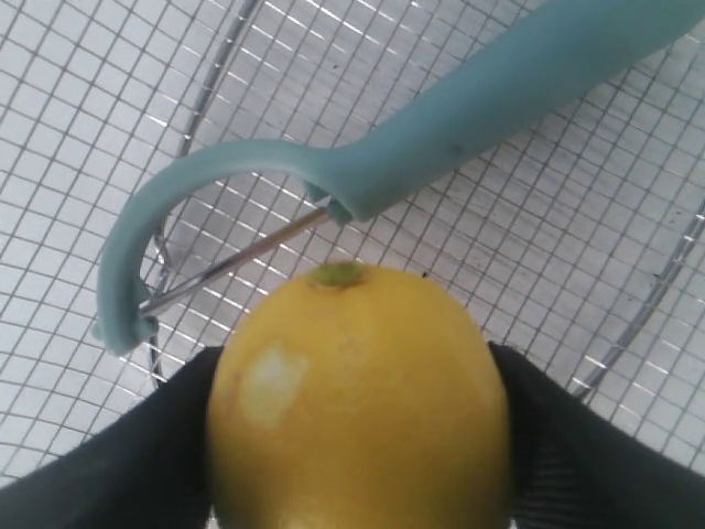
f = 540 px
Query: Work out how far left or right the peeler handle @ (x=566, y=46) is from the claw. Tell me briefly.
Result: Roughly 50 millimetres to the right.
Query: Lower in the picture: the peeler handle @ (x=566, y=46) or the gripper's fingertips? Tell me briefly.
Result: In the picture, the gripper's fingertips appear lower than the peeler handle @ (x=566, y=46).
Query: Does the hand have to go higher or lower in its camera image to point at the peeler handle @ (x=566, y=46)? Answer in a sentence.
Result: Go up.
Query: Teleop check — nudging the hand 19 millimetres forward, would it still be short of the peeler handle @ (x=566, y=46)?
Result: yes
